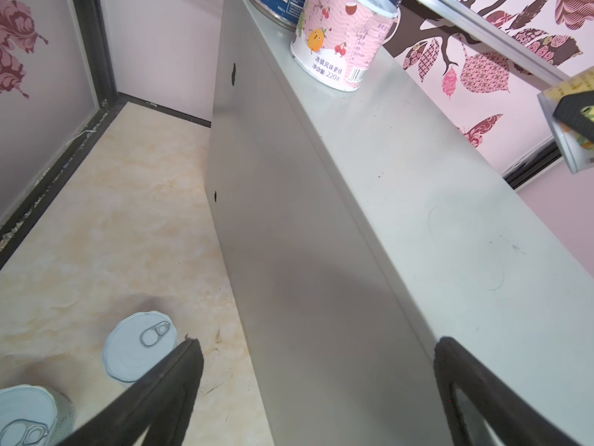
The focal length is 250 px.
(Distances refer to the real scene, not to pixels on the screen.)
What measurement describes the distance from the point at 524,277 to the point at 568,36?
2.303 ft

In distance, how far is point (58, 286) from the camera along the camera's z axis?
1.228ft

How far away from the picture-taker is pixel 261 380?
367 millimetres

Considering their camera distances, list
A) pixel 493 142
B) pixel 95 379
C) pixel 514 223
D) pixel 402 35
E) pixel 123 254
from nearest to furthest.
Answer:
pixel 514 223, pixel 95 379, pixel 123 254, pixel 402 35, pixel 493 142

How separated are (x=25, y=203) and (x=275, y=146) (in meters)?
0.50

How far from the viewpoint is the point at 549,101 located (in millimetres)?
189

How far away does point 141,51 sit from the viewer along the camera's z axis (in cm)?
54.4

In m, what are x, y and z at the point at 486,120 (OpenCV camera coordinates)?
(0.553, -0.277, 0.668)

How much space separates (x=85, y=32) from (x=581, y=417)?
2.588ft

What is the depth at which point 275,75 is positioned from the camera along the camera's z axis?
0.679 feet

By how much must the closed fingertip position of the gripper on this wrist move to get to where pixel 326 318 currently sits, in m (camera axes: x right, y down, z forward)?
(0.017, 0.020, 0.094)

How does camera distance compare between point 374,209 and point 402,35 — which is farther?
point 402,35

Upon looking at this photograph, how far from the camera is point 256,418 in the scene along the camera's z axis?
36.7cm

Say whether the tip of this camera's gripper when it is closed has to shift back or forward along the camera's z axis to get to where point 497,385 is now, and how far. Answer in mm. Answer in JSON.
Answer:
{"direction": "back", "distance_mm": 30}

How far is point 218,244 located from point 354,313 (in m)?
0.37

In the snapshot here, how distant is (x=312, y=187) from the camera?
0.593ft

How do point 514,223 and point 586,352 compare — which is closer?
point 586,352

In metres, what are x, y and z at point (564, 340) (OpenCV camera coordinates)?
(0.165, 0.068, 0.143)

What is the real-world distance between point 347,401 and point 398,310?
9.6cm

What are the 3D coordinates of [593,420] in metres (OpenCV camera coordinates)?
(0.151, 0.094, 0.119)

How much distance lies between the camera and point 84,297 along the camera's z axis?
1.237ft

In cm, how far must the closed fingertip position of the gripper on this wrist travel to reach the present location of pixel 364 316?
6.7

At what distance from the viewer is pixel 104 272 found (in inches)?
15.77

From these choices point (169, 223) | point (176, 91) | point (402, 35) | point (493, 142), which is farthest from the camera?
point (493, 142)

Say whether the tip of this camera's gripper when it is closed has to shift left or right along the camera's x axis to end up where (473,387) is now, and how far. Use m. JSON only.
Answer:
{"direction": "right", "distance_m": 0.045}

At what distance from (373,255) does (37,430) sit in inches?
13.86

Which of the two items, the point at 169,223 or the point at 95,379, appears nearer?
the point at 95,379
